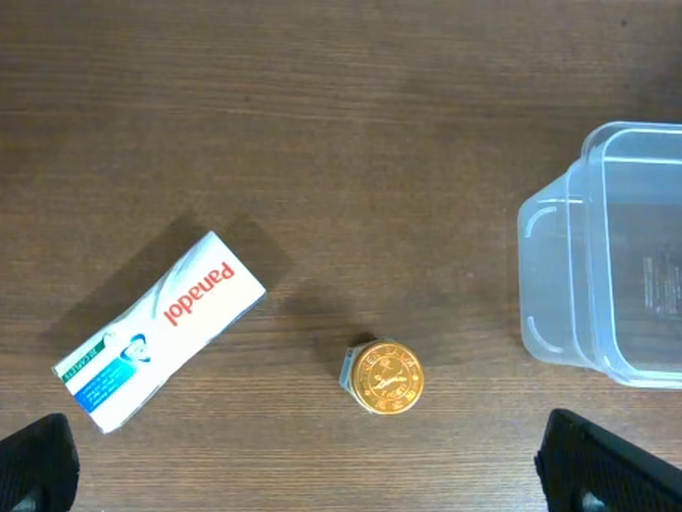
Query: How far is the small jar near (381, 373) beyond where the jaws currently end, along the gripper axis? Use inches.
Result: Roughly 5.5 in.
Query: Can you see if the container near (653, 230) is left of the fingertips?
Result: No.
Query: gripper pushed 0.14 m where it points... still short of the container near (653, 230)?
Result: Yes.
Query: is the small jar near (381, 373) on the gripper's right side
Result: Yes.
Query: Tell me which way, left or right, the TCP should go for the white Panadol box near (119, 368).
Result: Left.
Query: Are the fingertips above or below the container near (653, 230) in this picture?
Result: Below.
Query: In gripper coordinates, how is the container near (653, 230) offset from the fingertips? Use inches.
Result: 9.5 in right, 2.1 in down and 9.7 in forward.
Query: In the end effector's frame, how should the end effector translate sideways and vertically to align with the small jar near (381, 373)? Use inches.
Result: 1.5 in right and 3.7 in down.
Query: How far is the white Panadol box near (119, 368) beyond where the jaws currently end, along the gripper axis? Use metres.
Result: Roughly 0.147 m.
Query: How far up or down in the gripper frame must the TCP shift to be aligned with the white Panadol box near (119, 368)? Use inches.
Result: 3.8 in down.
